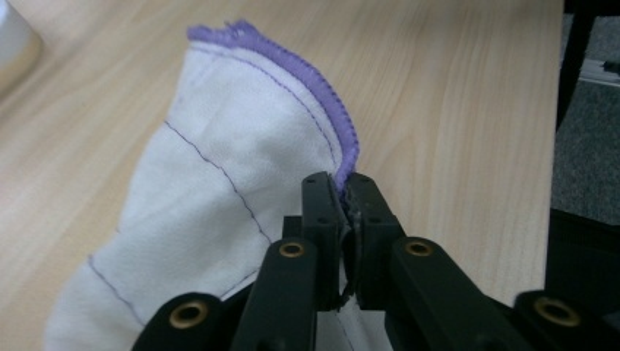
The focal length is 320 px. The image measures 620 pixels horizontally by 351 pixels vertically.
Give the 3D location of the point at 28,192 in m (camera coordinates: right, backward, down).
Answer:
(-0.136, -0.152, 0.008)

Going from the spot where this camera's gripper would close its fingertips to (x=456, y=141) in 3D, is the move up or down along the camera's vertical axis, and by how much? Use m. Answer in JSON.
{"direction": "up", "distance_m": 0.024}

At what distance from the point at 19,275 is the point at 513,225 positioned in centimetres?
20.5

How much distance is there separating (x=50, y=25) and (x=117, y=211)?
165mm

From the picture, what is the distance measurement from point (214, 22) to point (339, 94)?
0.334 ft

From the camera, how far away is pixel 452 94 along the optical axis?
16.0cm

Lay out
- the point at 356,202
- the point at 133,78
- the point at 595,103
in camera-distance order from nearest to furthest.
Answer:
the point at 356,202 → the point at 133,78 → the point at 595,103

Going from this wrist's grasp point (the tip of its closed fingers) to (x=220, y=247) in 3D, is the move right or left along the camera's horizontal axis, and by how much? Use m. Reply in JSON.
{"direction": "left", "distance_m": 0.043}

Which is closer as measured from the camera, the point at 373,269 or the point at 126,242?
the point at 373,269

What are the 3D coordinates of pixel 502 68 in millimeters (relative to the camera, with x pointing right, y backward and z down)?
(101, -165, -57)

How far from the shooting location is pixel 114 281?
0.10 m

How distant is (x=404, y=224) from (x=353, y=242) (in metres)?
0.05

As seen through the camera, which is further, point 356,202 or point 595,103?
point 595,103

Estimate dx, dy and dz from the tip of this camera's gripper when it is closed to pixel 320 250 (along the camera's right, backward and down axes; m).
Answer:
(-0.007, 0.036, 0.011)

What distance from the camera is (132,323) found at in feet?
0.32

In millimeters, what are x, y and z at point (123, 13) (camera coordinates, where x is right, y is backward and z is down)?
(-127, -215, -110)

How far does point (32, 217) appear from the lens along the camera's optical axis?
0.476ft

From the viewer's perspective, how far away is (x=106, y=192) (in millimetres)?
148

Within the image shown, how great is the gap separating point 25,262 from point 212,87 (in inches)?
4.46

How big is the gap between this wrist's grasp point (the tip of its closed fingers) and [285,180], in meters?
0.03

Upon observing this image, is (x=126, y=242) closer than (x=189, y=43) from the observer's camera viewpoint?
Yes

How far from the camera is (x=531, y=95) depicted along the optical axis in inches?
6.13

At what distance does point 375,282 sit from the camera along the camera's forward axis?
0.253ft

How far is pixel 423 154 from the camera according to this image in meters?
0.14

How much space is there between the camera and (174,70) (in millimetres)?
184

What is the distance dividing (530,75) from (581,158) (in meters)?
0.83

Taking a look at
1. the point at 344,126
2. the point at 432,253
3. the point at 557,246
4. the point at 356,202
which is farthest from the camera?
the point at 557,246
